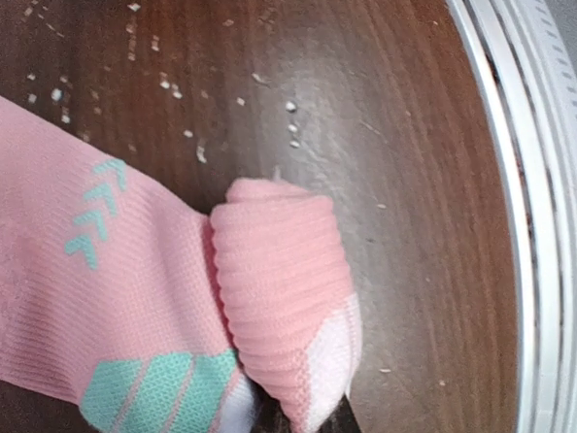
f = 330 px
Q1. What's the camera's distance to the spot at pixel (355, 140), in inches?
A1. I'd say 5 inches.

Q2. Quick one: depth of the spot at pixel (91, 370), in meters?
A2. 0.08 meters or so.

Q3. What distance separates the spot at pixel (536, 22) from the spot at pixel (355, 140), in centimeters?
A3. Around 20 centimeters.

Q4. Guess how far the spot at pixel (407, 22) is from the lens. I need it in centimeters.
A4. It's roughly 13 centimeters from the lens.

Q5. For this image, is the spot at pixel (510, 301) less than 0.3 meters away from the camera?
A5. yes

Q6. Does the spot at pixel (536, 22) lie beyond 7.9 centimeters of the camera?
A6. yes

